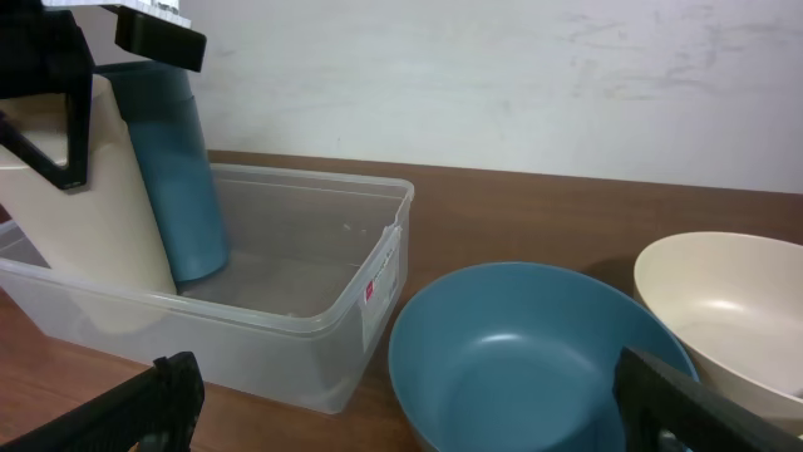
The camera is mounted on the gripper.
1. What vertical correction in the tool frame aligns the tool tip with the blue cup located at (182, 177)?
1.5 inches down
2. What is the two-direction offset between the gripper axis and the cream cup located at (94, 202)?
8.2 inches left; 1.2 inches down
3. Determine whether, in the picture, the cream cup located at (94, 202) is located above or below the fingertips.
above
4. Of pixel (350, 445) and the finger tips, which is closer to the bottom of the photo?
pixel (350, 445)
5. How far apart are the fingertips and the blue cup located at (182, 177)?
12.9 inches
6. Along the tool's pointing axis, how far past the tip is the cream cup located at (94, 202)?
7.2 inches
